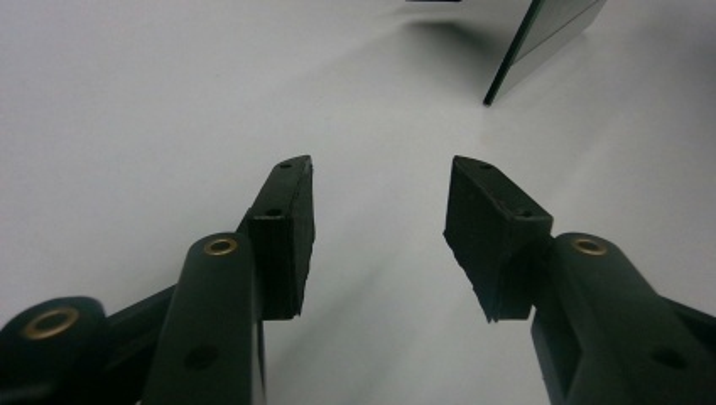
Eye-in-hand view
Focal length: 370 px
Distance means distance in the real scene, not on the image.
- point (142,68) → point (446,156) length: 16.4 centimetres
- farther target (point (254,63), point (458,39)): point (458,39)
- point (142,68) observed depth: 18.6 centimetres
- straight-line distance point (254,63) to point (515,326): 18.8 centimetres
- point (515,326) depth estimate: 15.4 centimetres
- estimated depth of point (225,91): 18.9 centimetres
